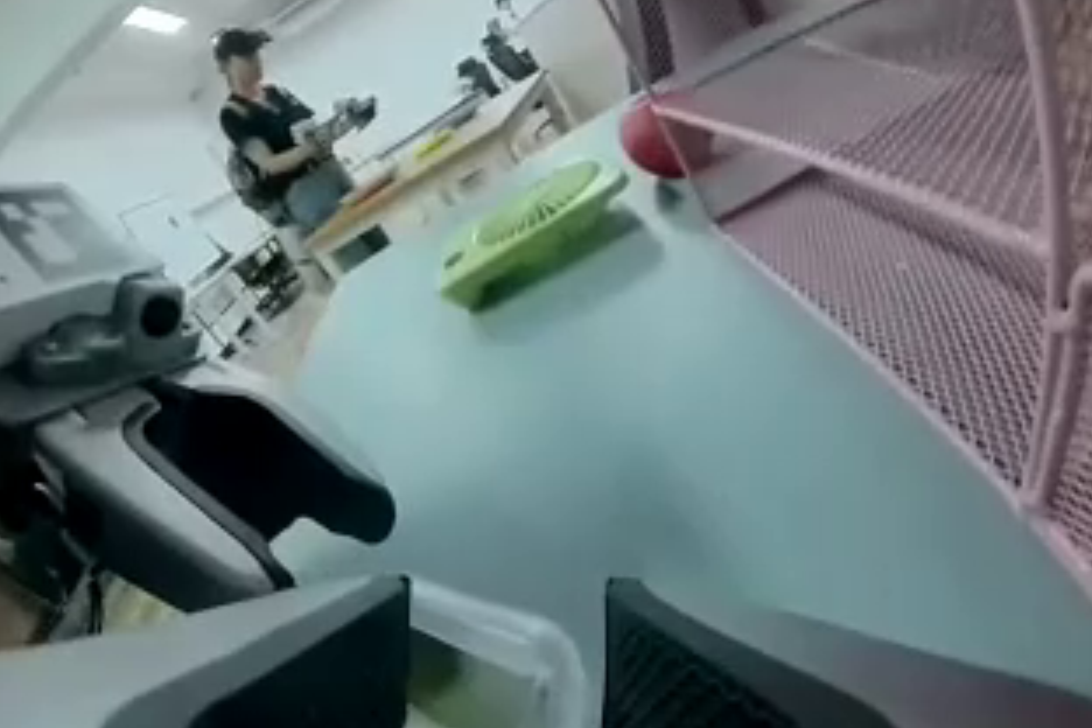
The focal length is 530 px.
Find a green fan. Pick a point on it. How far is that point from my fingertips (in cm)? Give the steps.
Where the fingertips would meet: pixel (465, 572), depth: about 10.7 cm
Green fan: pixel (547, 225), depth: about 36.7 cm
Ahead = object depth - fingertip depth = 36.7 - 10.7 = 26.0 cm
Right of the fingertips: about 4.2 cm
Down from the fingertips: about -12.2 cm
Total distance = sqrt(ahead^2 + right^2 + down^2) = sqrt(26.0^2 + 4.2^2 + (-12.2)^2) = 29.0 cm
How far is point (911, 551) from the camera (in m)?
0.113
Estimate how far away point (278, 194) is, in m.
2.111
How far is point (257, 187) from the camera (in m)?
2.068
